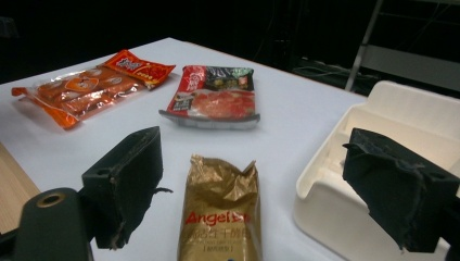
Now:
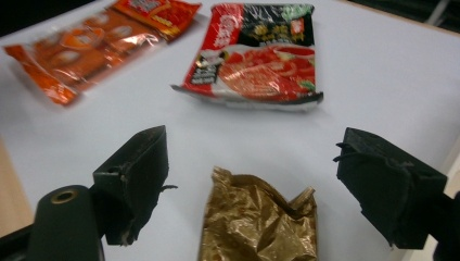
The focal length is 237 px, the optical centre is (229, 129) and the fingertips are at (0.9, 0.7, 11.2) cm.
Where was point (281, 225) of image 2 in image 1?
[236, 181]
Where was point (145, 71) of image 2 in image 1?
[133, 107]
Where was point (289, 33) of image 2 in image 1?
[237, 84]
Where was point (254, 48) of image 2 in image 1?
[214, 91]
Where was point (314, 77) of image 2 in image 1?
[254, 107]
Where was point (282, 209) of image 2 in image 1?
[236, 174]
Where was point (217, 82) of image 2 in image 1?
[191, 109]
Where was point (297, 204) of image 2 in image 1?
[246, 170]
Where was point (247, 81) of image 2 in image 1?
[211, 108]
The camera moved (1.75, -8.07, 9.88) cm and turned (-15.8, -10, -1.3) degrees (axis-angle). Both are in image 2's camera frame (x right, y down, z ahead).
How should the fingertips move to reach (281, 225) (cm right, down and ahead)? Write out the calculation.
In image 1: (236, 181)
Lens distortion: small
With the camera's turn undone = (236, 181) rotated by (15.8, 10, 1.3) degrees = (277, 116)
Parallax in y = 116 − 225 = -109 px
Pixels from centre = 116 − 129 = -13 px
Depth = (focal length × move down − pixels from centre × move ahead) ÷ parallax = (237 × (-8.07) − (-13) × 9.88) ÷ (-109) = (-1912.59 − (-128.44)) ÷ (-109) = -1784.15 ÷ (-109) = 16.4 cm
Right of the camera = (x − centre x) × depth ÷ focal length = (281 − 229) × 16.4 ÷ 237 = 3.6 cm
Down from the camera = (y − centre y) × depth ÷ focal length = (225 − 129) × 16.4 ÷ 237 = 6.6 cm
From the fingertips = (right, down, depth) − fingertips = (3.6, 6.6, 16.4) − (0.9, 0.7, 11.2) = (2.7, 5.9, 5.2) cm
Between the fingers? no
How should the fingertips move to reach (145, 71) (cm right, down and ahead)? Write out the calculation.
In image 1: (133, 107)
Lens distortion: small
With the camera's turn undone = (133, 107) rotated by (15.8, 10, 1.3) degrees = (175, 39)
Parallax in y = 39 − 71 = -32 px
Pixels from centre = 39 − 129 = -90 px
Depth = (focal length × move down − pixels from centre × move ahead) ÷ parallax = (237 × (-8.07) − (-90) × 9.88) ÷ (-32) = (-1912.59 − (-889.2)) ÷ (-32) = -1023.39 ÷ (-32) = 32.0 cm
Right of the camera = (x − centre x) × depth ÷ focal length = (145 − 229) × 32.0 ÷ 237 = -11.3 cm
Down from the camera = (y − centre y) × depth ÷ focal length = (71 − 129) × 32.0 ÷ 237 = -7.8 cm
From the fingertips = (right, down, depth) − fingertips = (-11.3, -7.8, 32.0) − (0.9, 0.7, 11.2) = (-12.2, -8.5, 20.8) cm
Between the fingers? no
